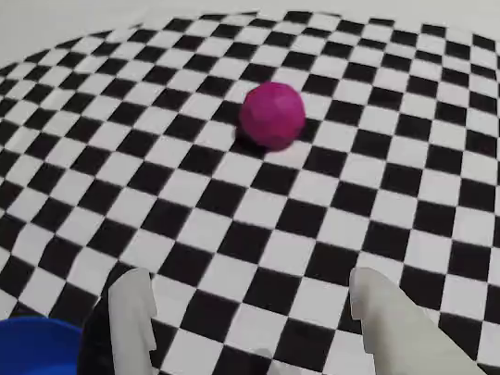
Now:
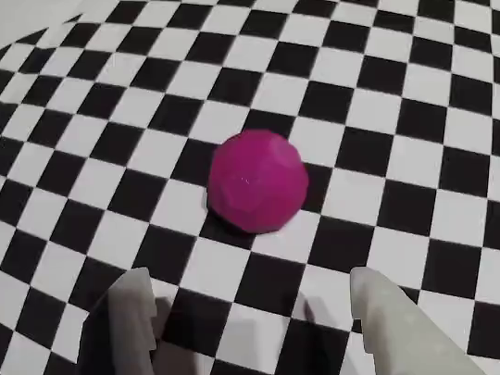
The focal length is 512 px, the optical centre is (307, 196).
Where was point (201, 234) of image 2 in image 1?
[229, 150]
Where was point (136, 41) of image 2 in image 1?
[187, 43]
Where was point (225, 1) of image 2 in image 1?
[252, 25]
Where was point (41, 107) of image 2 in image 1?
[111, 76]
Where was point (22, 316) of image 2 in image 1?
[84, 196]
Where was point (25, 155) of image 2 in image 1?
[97, 102]
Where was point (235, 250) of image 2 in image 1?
[252, 160]
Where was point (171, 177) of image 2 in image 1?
[211, 119]
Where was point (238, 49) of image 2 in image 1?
[261, 53]
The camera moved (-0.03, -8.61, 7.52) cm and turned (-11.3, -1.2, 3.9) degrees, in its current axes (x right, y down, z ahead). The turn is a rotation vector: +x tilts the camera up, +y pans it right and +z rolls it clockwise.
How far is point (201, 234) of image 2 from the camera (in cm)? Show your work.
In image 1: (229, 150)
Lens distortion: small
Corrected for the turn = (229, 150) rotated by (11.3, 1.2, -3.9) degrees = (231, 51)
Disparity in y = 51 - 234 = -183 px
Pixels from centre = 51 - 196 = -145 px
Depth = (focal length * move down - pixels from centre * move ahead) / disparity = (512 * (-8.61) - (-145) * 7.52) / (-183) = (-4408.32 - (-1090.4)) / (-183) = -3317.92 / (-183) = 18.1 cm
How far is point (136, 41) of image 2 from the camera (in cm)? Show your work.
In image 1: (187, 43)
Lens distortion: too large to triangulate
Estimated depth ~ 23.2 cm
